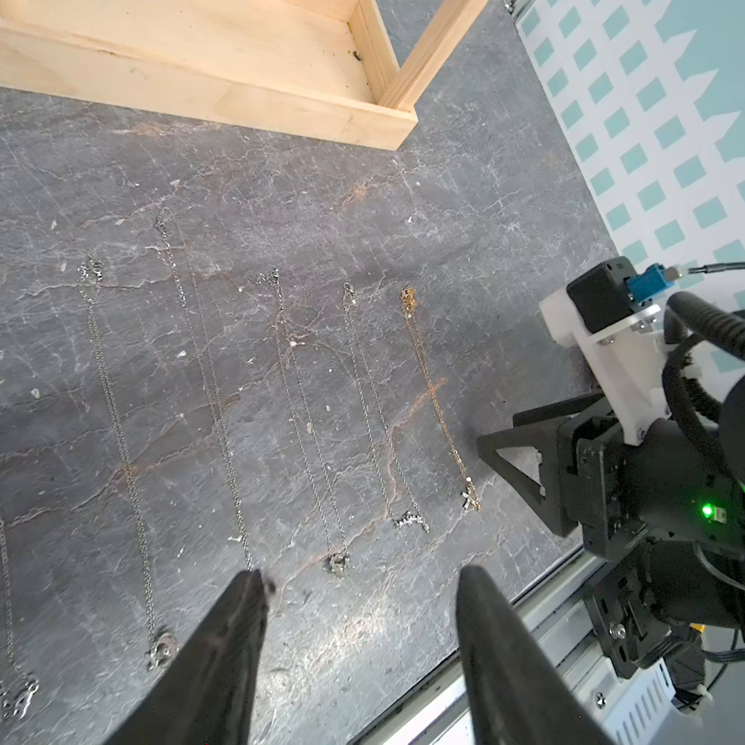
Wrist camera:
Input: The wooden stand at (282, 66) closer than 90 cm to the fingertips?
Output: yep
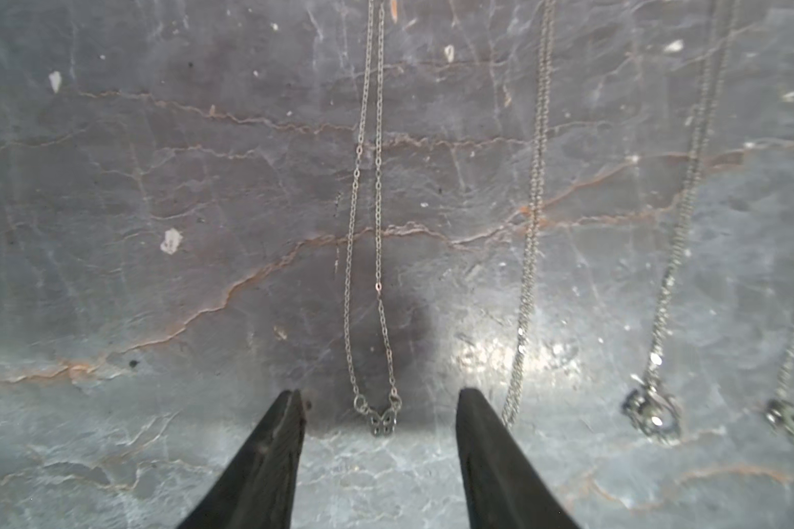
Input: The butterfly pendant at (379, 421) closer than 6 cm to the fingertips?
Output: yep
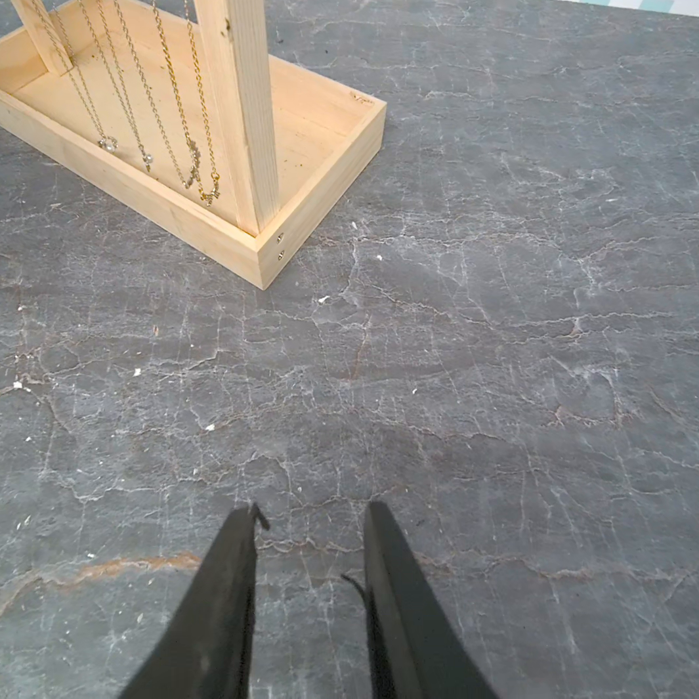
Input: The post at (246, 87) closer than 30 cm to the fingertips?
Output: yep
